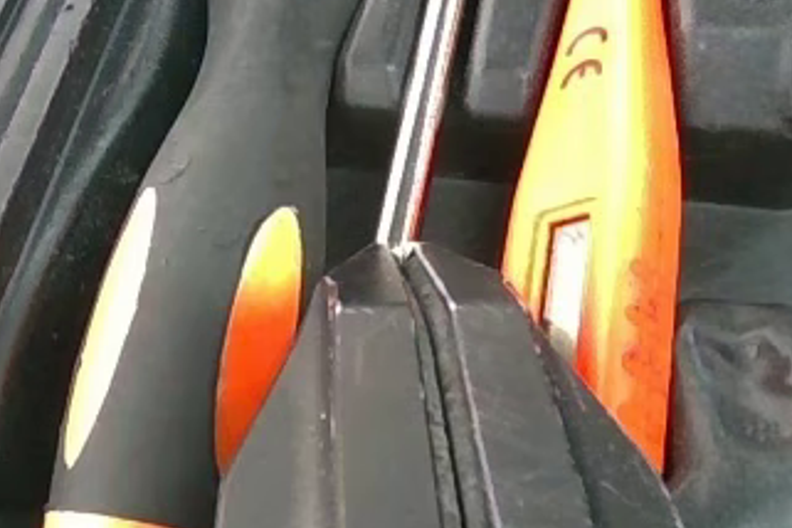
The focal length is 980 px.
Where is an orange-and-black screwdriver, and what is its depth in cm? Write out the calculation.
Pixel: (598, 208)
Edge pixels: (537, 121), (678, 128)
Apparent size = sqrt((678 - 537)**2 + (128 - 121)**2) = 141 px
True size ~ 1.5 cm
Distance from the camera = focal length * true size / apparent size = 980 * 1.5 / 141 = 10.4 cm
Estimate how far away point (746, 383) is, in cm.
9.0
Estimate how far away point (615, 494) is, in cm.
6.3
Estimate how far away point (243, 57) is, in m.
0.11
